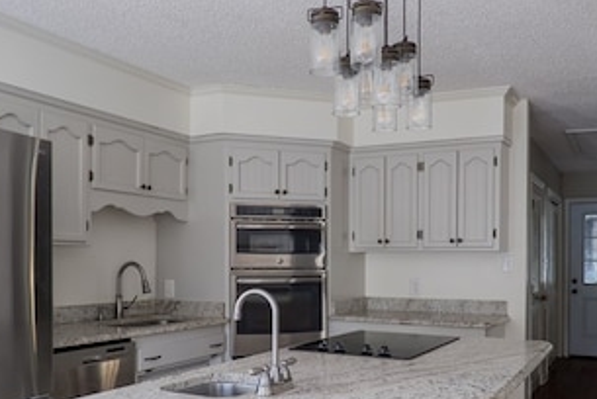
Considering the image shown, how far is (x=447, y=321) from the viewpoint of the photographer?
158 inches

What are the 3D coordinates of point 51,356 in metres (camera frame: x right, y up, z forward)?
(-1.02, -0.66, 2.61)

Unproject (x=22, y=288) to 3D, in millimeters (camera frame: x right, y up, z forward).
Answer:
(-1066, -350, 2465)

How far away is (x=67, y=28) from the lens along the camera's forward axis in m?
3.27

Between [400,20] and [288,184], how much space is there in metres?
1.59

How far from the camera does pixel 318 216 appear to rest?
4412mm

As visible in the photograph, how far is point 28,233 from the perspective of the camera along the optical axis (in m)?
2.52

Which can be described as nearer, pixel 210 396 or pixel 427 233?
pixel 210 396

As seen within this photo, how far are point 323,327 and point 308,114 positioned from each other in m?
1.48

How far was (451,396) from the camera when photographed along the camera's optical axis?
171 cm

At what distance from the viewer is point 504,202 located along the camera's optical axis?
4293 millimetres

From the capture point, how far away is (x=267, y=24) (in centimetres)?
319

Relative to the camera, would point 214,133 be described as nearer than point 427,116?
No

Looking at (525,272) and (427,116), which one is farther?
(525,272)

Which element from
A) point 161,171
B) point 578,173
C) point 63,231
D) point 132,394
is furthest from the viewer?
point 578,173

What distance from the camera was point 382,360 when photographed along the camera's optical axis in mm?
2334

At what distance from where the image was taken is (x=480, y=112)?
14.2 ft

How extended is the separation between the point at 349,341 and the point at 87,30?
2022mm

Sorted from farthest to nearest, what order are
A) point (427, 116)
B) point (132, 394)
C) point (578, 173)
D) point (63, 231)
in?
point (578, 173) → point (63, 231) → point (427, 116) → point (132, 394)

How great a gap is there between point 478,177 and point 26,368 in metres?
3.04

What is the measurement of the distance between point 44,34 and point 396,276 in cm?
289

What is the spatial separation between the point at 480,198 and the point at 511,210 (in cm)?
28

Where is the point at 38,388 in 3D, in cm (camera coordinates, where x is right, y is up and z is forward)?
(-104, -76, 252)
